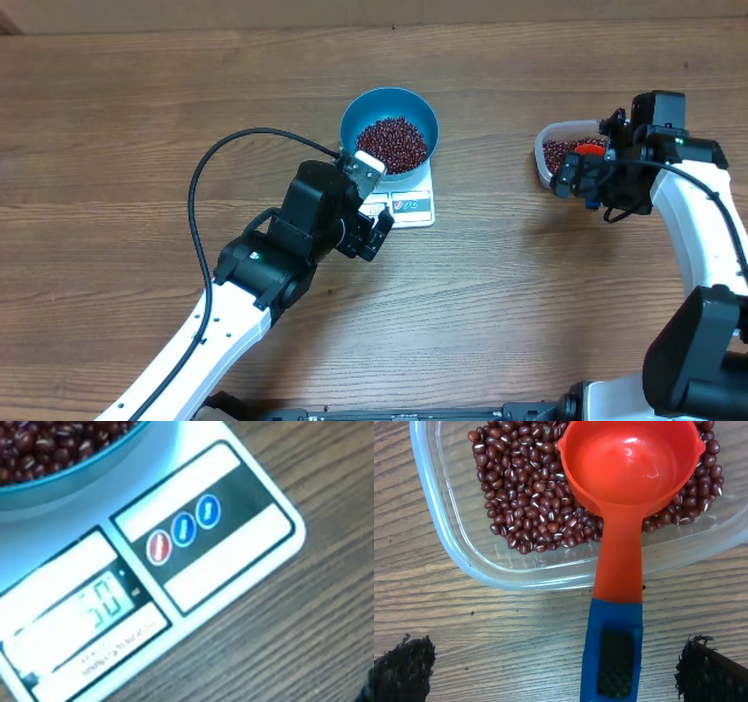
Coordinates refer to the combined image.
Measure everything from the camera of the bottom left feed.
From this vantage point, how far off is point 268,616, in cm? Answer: 29.0 cm.
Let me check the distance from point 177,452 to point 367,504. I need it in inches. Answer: 3.8 in.
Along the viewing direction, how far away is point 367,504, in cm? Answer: 30.9 cm.
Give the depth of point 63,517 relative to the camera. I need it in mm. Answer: 269 mm.
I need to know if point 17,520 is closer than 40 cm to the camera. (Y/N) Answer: Y.
